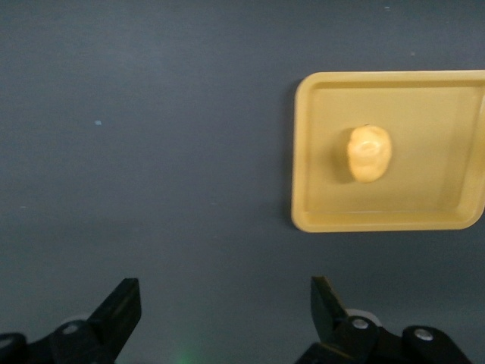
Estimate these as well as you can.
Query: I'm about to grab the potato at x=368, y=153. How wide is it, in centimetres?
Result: 6.9
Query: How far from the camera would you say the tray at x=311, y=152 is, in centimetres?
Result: 49.6
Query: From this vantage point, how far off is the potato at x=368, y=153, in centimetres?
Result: 45.4
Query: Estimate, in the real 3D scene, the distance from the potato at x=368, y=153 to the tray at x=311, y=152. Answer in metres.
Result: 0.090
